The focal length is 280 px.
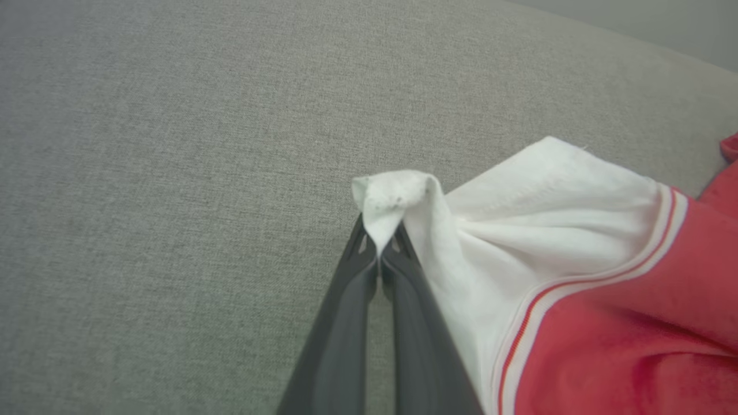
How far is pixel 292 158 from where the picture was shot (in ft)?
0.509

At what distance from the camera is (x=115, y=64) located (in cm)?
17.1

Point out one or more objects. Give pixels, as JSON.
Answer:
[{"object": "white sleeve", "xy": [548, 195]}]

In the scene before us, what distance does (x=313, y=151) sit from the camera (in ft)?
0.520

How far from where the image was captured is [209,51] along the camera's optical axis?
0.185m

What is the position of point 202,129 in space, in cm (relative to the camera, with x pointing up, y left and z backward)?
(3.9, 9.2, -15.6)

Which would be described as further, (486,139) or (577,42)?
(577,42)

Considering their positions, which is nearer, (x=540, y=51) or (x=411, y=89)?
(x=411, y=89)

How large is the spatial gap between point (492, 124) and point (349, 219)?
0.389 ft

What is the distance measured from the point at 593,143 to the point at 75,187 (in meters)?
0.310

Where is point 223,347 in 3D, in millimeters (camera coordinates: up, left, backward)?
(-62, 60, -115)

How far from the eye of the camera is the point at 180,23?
0.648ft

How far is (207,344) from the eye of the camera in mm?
114

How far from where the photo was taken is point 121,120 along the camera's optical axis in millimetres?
152

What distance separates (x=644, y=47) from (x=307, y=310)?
0.444 m

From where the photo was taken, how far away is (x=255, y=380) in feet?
0.368

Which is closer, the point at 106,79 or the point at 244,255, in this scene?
the point at 244,255

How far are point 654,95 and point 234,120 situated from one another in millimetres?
350
